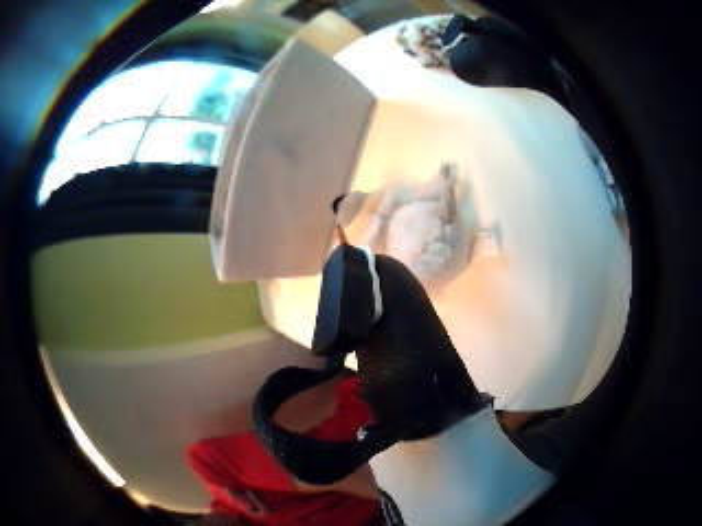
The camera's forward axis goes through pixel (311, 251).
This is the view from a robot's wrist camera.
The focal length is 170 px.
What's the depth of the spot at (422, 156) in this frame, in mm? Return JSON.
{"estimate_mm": 162}
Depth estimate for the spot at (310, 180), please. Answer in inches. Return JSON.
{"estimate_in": 8.6}
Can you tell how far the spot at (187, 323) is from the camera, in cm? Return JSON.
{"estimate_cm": 42.3}
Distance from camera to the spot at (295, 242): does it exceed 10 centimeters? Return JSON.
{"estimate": true}
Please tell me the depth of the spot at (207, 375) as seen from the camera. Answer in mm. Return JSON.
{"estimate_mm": 326}
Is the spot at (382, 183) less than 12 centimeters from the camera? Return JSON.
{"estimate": false}
